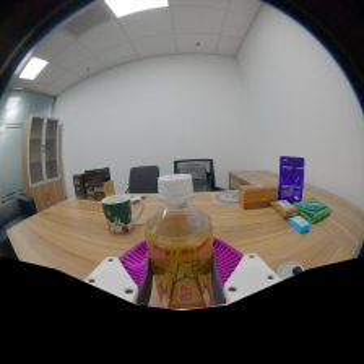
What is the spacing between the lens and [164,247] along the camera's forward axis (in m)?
0.090

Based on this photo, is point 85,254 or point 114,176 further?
point 114,176

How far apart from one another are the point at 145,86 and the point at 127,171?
1.262 m

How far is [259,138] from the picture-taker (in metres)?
1.564

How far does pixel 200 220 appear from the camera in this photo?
0.333 feet

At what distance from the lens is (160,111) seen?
1.731 metres

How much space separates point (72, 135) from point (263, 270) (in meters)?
2.771

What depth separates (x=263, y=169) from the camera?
151.4 centimetres

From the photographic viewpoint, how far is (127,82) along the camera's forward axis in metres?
1.637

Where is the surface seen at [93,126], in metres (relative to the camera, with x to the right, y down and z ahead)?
(-1.404, -0.867, 1.774)

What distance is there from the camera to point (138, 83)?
1.646 m

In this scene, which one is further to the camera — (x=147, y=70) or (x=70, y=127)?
(x=70, y=127)

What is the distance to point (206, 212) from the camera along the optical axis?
1.636 feet

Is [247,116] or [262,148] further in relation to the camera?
[247,116]

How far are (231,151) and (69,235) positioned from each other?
1892 mm

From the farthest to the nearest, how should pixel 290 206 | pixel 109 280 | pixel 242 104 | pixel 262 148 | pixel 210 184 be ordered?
pixel 242 104 > pixel 262 148 > pixel 210 184 > pixel 290 206 > pixel 109 280

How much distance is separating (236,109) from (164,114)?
0.991 m

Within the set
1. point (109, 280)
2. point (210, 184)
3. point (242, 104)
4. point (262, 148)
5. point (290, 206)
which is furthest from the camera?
point (242, 104)

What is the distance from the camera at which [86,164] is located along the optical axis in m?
1.890

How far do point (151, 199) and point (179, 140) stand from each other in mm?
1277

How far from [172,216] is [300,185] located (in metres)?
0.586

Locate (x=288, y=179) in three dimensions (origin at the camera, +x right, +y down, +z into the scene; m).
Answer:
(0.432, -0.007, 0.462)

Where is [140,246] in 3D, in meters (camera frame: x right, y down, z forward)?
(-0.038, 0.059, 0.115)
